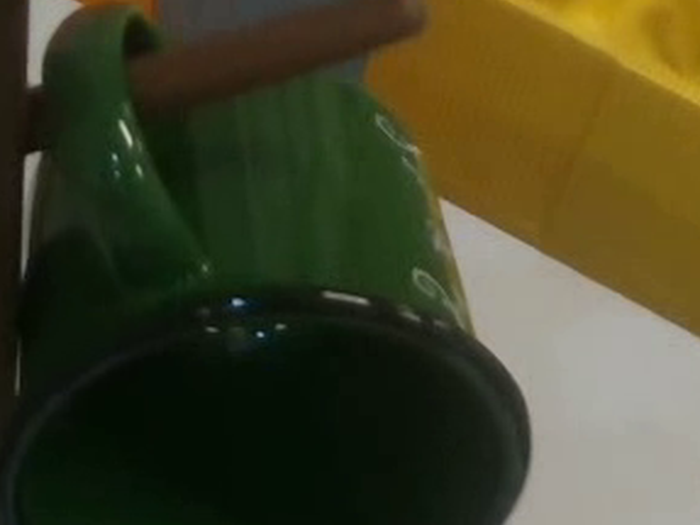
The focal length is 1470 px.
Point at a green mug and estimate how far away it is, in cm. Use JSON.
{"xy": [264, 443], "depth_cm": 30.6}
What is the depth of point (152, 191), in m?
0.221
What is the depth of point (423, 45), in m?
0.911
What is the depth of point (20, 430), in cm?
23.0
